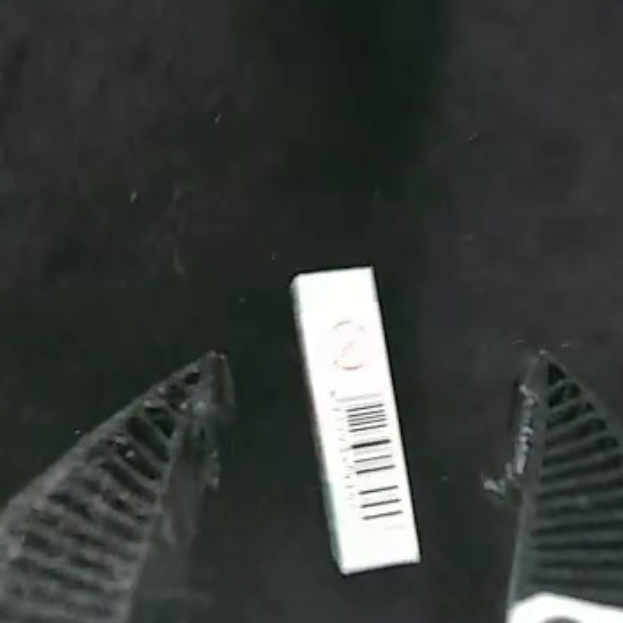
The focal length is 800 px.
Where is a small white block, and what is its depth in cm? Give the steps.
Location: (353, 420)
Endpoints: (331, 270), (379, 567)
Apparent size = √((379 − 331)² + (567 − 270)²) = 301 px
True size ≈ 6.1 cm
Distance = focal length × true size ÷ apparent size = 800 × 6.1 ÷ 301 = 16.2 cm
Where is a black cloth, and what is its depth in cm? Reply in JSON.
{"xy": [16, 76], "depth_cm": 17.9}
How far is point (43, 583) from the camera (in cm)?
8.8
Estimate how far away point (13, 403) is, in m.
0.17
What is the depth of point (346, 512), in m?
0.16
